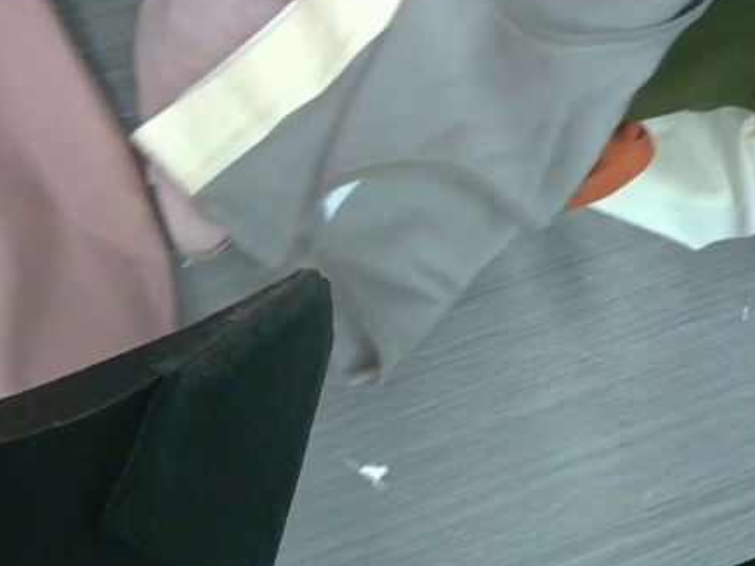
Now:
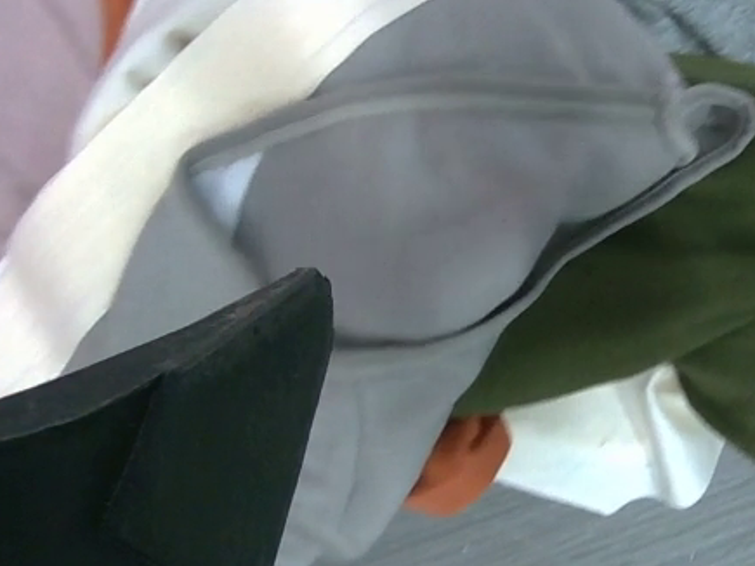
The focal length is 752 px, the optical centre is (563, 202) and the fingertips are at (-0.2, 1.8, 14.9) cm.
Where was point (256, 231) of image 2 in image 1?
out of view
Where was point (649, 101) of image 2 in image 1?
out of view
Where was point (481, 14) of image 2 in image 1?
out of view
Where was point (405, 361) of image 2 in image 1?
[617, 43]
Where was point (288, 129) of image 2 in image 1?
out of view
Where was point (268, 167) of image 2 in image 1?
out of view
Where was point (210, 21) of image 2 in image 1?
out of view
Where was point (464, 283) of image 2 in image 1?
out of view
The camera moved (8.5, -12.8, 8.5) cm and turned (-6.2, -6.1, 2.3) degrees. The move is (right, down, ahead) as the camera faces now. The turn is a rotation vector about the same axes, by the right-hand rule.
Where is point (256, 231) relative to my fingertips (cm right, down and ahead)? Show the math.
In image 1: out of view, so can't triangulate
Depth by eye ≈ 20.0 cm
Right of the camera = (x − centre x) × depth ÷ focal length = (256 − 563) × 20.0 ÷ 752 = -8.2 cm
Down from the camera = (y − centre y) × depth ÷ focal length = (231 − 202) × 20.0 ÷ 752 = 0.8 cm
From the fingertips = (right, down, depth) − fingertips = (-8.2, 0.8, 20.0) − (-0.2, 1.8, 14.9) = (-8.0, -1.0, 5.1) cm
Between the fingers? no
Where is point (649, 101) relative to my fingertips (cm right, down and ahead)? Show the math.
In image 1: out of view, so can't triangulate
Depth by eye ≈ 17.3 cm
Right of the camera = (x − centre x) × depth ÷ focal length = (649 − 563) × 17.3 ÷ 752 = 2.0 cm
Down from the camera = (y − centre y) × depth ÷ focal length = (101 − 202) × 17.3 ÷ 752 = -2.3 cm
From the fingertips = (right, down, depth) − fingertips = (2.0, -2.3, 17.3) − (-0.2, 1.8, 14.9) = (2.2, -4.1, 2.4) cm
Between the fingers? no
